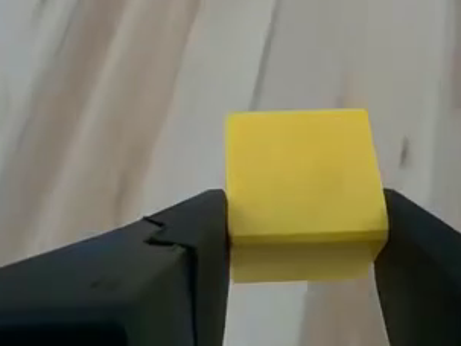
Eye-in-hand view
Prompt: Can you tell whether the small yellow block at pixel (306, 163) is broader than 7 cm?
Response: Nope.

